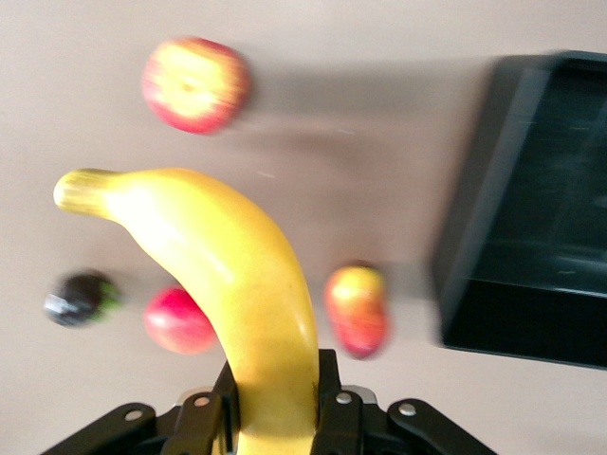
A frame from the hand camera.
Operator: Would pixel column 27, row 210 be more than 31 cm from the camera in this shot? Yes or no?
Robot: yes
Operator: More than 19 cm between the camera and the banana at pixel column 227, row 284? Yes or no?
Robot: no
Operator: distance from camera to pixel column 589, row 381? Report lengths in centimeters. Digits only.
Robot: 46.6
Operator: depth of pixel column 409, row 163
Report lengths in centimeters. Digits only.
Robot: 34.5
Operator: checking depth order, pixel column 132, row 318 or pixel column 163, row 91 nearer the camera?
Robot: pixel column 163, row 91
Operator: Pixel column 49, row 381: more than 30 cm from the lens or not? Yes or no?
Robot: yes
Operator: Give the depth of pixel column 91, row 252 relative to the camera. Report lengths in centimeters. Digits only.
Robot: 43.1
